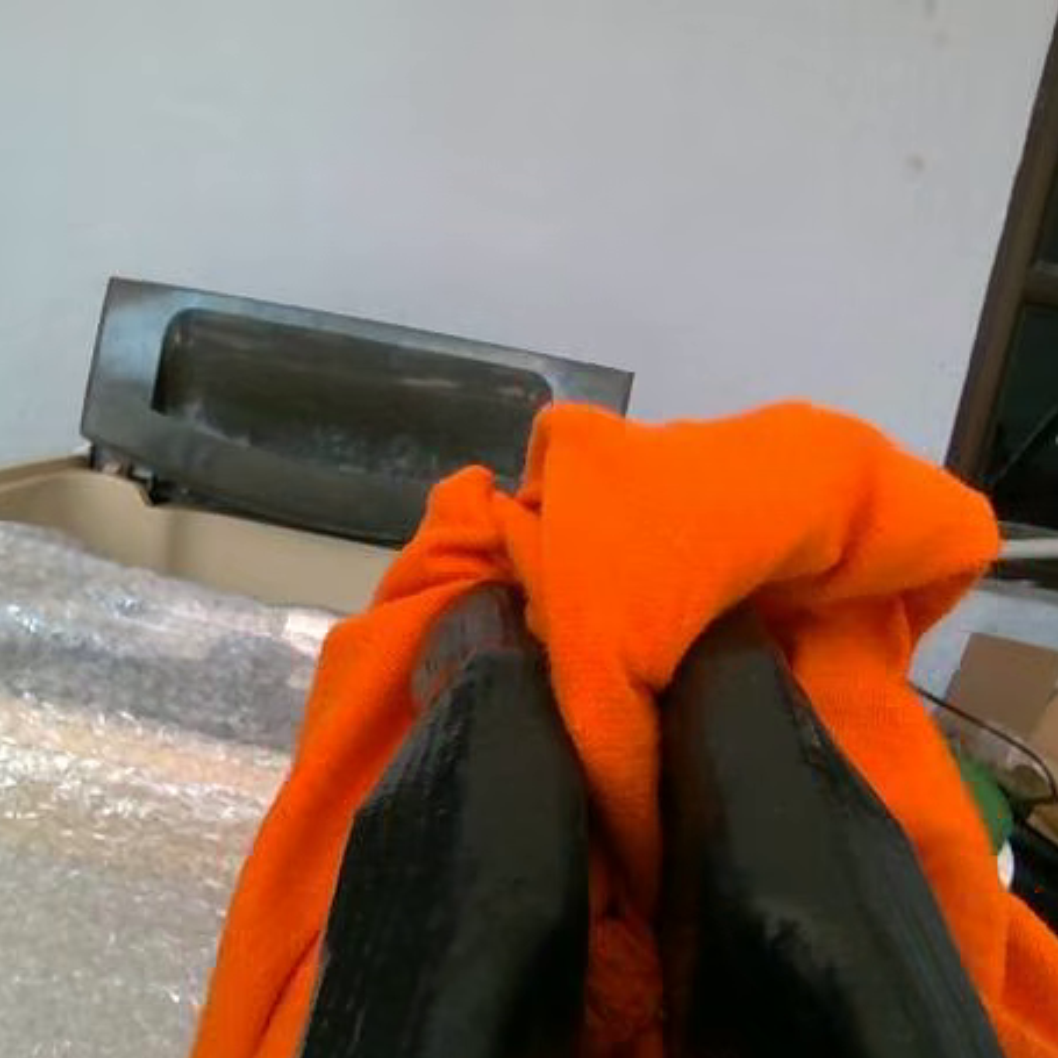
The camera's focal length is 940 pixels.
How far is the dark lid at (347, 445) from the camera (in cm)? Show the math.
Physical size: about 17.4 cm
Endpoints: (331, 533), (371, 321)
Size in pixels = sqrt((371 - 331)^2 + (533 - 321)^2) = 216 px
Distance = focal length * physical size / size in pixels = 940 * 17.4 / 216 = 75.7 cm
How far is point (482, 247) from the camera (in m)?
0.88
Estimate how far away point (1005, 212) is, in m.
0.89
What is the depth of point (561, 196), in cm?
86.7
